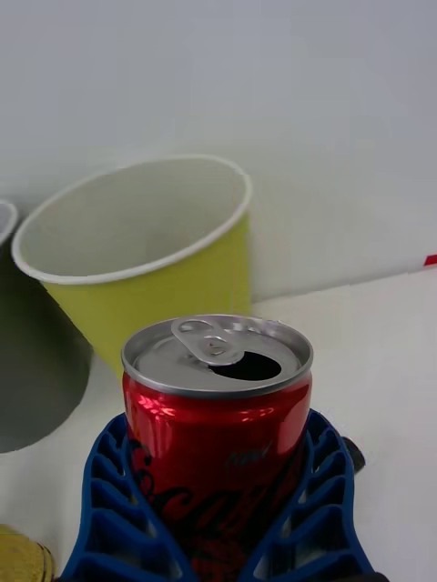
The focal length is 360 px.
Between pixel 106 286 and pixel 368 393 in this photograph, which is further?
pixel 368 393

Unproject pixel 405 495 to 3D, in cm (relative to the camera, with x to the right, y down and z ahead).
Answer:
(16.3, 17.7, 30.6)

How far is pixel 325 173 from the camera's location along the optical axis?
40.8 centimetres

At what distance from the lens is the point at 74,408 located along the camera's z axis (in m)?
0.43

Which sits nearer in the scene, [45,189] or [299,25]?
[299,25]

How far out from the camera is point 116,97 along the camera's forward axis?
33.1 cm

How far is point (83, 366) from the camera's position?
463 millimetres

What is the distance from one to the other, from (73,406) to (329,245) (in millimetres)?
386

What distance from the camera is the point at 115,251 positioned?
0.41 metres

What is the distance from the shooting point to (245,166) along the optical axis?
1.286 ft

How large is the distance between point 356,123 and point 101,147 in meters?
0.27

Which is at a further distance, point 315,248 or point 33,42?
point 315,248

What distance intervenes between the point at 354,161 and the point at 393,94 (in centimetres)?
7.3

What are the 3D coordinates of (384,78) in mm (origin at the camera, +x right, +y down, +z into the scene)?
(165, -210, 348)

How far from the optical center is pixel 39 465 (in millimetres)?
388

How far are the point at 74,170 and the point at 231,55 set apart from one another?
19.3 cm

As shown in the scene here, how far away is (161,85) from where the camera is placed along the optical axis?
12.95 inches
